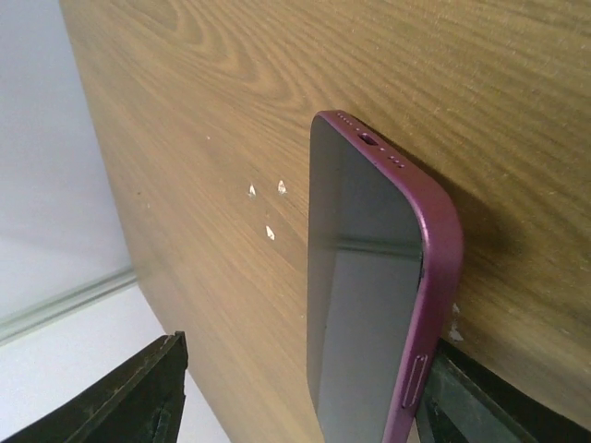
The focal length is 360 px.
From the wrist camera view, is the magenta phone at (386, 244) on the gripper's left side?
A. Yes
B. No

B

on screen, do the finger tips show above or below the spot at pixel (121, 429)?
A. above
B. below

A

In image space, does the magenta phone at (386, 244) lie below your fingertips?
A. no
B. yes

A

